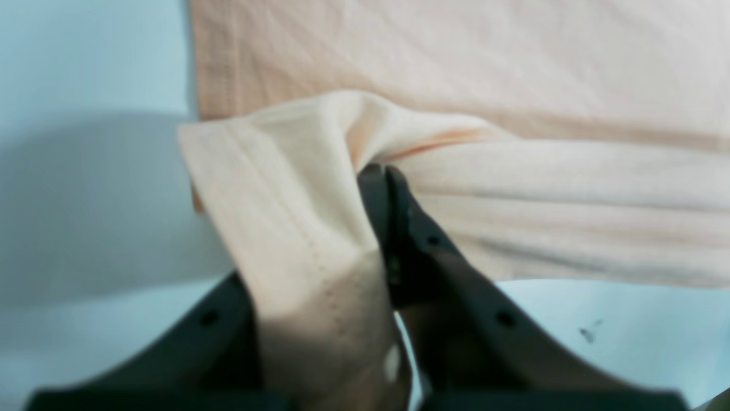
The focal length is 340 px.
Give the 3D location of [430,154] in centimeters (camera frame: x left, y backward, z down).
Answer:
(-3.0, -15.6, -2.4)

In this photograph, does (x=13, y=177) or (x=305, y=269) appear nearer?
(x=305, y=269)

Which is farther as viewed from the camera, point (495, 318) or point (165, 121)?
point (165, 121)

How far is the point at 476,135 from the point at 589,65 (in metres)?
0.093

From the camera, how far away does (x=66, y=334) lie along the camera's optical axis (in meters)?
0.168

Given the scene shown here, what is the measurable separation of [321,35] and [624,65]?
17.9cm

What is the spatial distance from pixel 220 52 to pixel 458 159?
12.6 centimetres

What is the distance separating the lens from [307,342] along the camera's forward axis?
8.0 cm

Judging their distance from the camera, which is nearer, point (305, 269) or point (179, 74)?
point (305, 269)

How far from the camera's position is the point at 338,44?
172 millimetres

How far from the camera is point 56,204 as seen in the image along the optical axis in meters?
0.160

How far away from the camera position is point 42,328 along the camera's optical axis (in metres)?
0.166

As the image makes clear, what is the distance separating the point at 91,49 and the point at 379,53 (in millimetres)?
137

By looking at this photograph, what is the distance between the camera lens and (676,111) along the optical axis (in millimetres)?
211

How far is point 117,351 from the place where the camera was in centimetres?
17.2

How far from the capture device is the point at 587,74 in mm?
196

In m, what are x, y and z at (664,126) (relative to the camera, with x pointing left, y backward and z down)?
(-0.187, -0.211, -0.050)

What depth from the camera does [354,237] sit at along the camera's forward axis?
0.304ft

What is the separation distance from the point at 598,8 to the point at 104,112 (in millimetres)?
268

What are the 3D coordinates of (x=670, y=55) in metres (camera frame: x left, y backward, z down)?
(-0.185, -0.204, -0.091)

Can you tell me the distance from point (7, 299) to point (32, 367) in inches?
1.49
